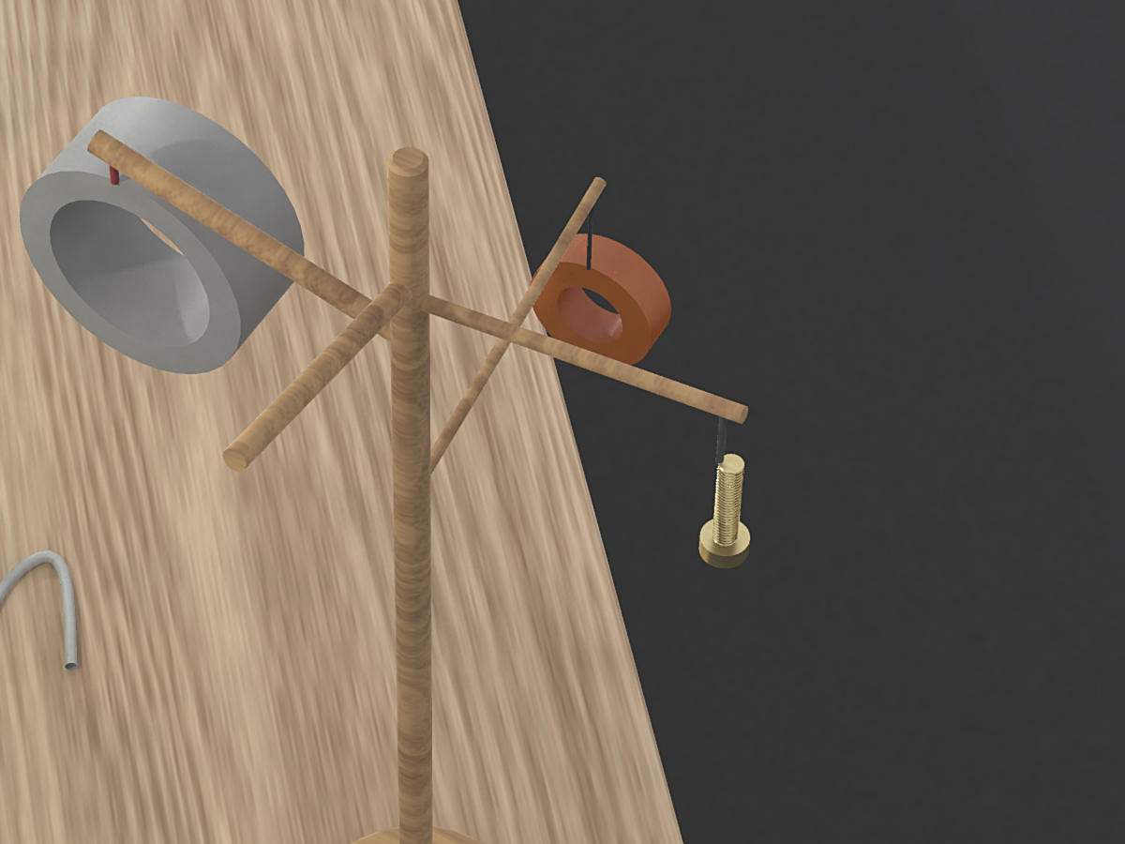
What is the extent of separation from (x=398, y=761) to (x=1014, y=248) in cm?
154.9

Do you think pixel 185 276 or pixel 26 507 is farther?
pixel 26 507

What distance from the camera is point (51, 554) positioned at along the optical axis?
6.216 ft

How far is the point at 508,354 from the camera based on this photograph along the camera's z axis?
6.553 ft

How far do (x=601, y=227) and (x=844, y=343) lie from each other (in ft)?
0.76

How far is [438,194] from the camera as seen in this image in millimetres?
2072

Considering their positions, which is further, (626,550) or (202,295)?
(626,550)

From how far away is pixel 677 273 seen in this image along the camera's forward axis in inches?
121.29

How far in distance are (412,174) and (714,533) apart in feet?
0.60

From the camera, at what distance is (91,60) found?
2.13m

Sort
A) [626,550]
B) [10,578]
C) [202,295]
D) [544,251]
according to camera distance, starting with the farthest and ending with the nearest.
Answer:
[544,251] → [626,550] → [10,578] → [202,295]

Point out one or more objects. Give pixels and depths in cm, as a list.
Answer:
- bolt [726,525]: 142.3 cm

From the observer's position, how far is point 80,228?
5.052 feet

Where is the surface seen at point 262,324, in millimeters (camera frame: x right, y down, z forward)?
(-159, -52, 2007)

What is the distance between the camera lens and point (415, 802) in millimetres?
1669

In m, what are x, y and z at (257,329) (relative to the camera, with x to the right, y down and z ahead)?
(-0.162, -0.049, 2.004)

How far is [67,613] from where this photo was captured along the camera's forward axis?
1.87m

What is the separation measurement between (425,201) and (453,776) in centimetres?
50.3
